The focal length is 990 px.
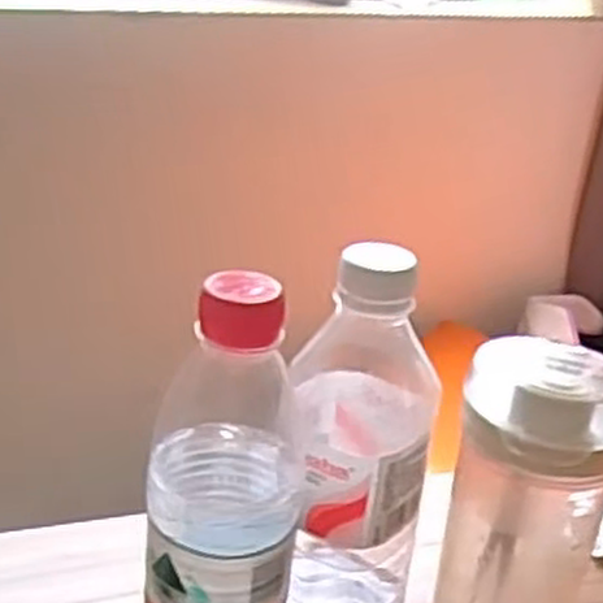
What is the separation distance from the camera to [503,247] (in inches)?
67.75

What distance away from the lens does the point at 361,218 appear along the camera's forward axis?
1.647 metres

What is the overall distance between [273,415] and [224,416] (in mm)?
20

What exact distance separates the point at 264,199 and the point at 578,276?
0.573m

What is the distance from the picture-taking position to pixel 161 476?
387mm

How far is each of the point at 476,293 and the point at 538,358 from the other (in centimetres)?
133.7

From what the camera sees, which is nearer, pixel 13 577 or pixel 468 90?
pixel 13 577

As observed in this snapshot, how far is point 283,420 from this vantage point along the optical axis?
1.293 feet

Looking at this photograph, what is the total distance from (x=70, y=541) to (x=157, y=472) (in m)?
0.225

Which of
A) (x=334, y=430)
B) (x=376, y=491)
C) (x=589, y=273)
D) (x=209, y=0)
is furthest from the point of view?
(x=589, y=273)

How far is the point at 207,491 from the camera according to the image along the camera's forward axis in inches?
15.30

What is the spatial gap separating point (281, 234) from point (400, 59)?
1.098 ft

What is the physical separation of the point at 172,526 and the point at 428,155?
1.320 meters

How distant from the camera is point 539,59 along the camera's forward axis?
160.3cm

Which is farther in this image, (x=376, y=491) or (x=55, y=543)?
(x=55, y=543)

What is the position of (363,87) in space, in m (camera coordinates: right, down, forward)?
(0.096, -0.334, 1.559)

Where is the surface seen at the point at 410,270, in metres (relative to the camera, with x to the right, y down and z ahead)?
(0.043, -0.012, 0.399)

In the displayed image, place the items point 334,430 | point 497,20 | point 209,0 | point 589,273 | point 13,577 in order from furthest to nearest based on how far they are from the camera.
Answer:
point 589,273
point 497,20
point 209,0
point 13,577
point 334,430

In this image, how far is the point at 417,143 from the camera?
162.5cm

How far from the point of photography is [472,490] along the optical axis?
436 mm

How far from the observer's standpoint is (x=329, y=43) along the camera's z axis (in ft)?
4.944

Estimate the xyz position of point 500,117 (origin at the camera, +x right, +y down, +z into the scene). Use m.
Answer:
(0.325, -0.300, 1.635)

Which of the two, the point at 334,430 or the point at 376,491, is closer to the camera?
the point at 376,491
